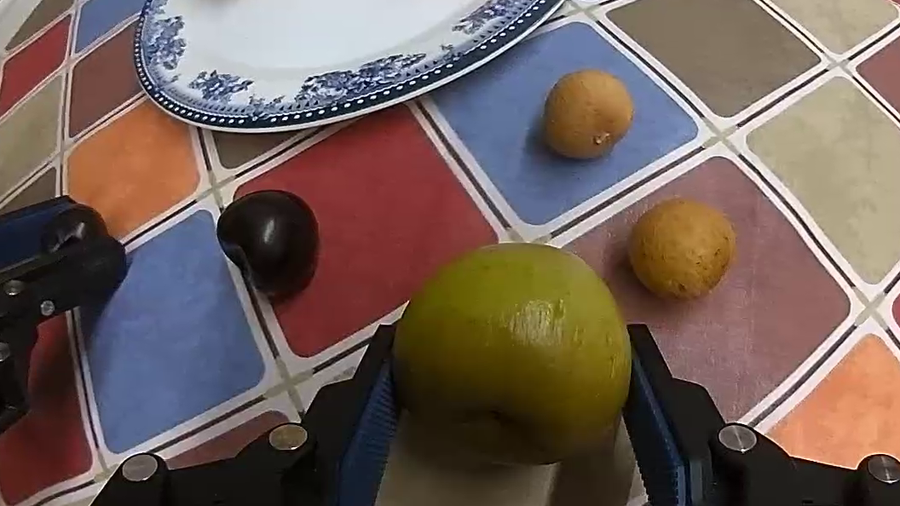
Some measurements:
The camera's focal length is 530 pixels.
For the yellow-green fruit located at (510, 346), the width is five centimetres.
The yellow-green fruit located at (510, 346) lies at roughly nine centimetres from the camera.
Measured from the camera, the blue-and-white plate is nineteen centimetres away.
